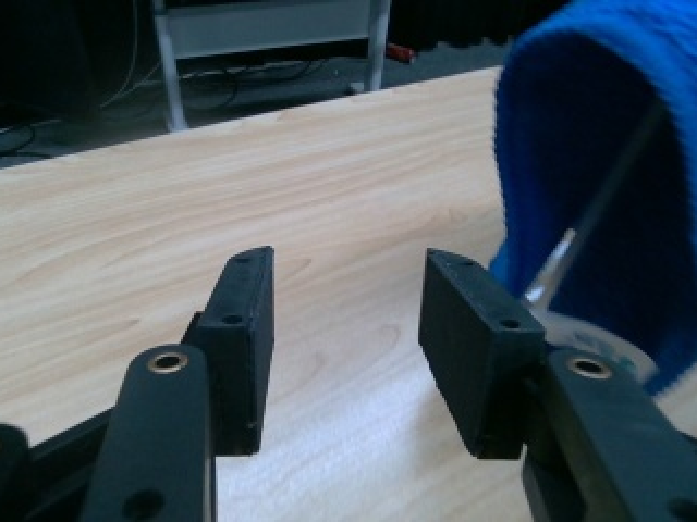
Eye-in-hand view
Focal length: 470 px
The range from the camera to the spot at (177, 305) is 9.4 inches.
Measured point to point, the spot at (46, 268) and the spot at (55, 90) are 52.4 inches apart.
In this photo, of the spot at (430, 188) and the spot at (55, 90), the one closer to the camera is the spot at (430, 188).
